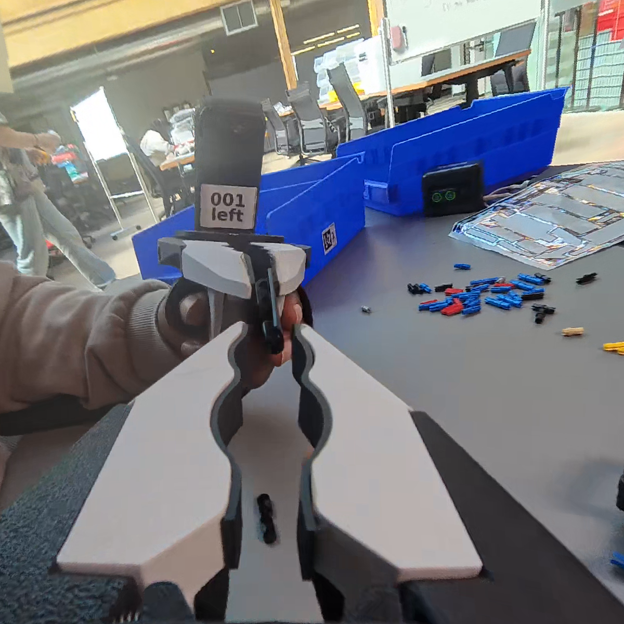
(1) From this vantage point, how far off is pixel column 391, row 501 (cm)?
Solution: Looks like 7 cm.
(2) Which is farther from the spot the photo was taken from, pixel column 174, row 481 or pixel column 465, row 359?
Solution: Pixel column 465, row 359.
(3) Which is the more faraway one, the sticker sheet at pixel column 575, row 212 or pixel column 600, row 28?
Solution: I'd go with pixel column 600, row 28.
